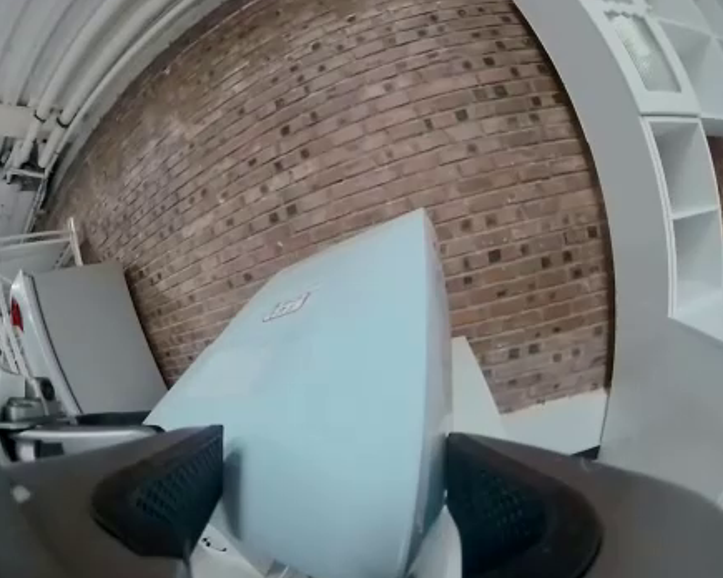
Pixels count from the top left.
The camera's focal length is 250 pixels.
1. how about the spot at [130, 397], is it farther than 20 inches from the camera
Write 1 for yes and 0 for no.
1
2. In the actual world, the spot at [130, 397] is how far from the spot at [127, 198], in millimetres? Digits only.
1083
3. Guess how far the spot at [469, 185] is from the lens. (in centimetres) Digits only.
75.1
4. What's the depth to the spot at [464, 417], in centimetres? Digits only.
35.4
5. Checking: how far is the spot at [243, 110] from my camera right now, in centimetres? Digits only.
82.4
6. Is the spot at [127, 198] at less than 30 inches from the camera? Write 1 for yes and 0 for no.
0
